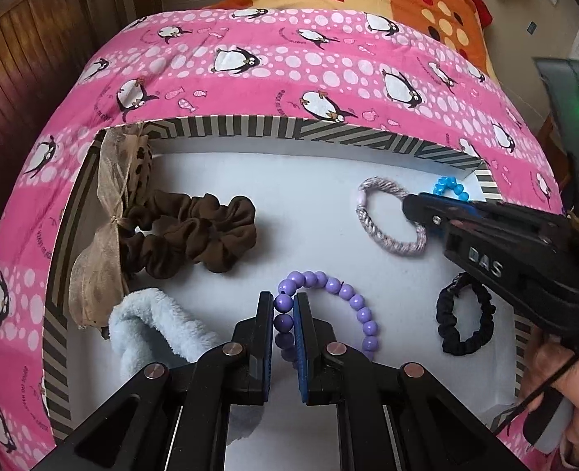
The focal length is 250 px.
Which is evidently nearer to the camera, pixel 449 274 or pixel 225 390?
pixel 225 390

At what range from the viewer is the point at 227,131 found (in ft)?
0.527

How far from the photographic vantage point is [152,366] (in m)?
0.060

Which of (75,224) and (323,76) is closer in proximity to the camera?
(75,224)

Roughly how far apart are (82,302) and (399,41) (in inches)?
17.56

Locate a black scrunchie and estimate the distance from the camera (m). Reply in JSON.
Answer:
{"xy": [465, 321], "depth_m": 0.156}

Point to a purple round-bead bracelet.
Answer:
(345, 294)

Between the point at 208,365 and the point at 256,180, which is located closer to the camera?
the point at 208,365

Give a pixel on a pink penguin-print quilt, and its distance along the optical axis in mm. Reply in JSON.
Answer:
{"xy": [325, 66], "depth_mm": 236}

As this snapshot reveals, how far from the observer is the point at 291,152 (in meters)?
0.183

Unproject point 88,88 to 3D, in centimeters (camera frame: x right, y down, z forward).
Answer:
(-22.4, -16.8, 18.1)

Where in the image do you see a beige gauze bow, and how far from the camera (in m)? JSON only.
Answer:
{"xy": [109, 226], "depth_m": 0.110}

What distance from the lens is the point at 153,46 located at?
21.5 centimetres

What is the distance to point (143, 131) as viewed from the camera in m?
0.138

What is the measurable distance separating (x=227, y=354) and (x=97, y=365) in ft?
0.380

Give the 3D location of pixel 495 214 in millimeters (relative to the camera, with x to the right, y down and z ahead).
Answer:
(144, -16, 133)

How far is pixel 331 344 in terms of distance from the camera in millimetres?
77

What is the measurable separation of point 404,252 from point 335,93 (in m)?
0.172

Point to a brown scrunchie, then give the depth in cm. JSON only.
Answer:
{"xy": [195, 235], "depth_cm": 12.9}

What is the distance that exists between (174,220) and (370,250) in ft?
0.417

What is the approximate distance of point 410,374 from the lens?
60 millimetres

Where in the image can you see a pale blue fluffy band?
(152, 329)

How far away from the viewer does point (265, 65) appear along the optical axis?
227 mm
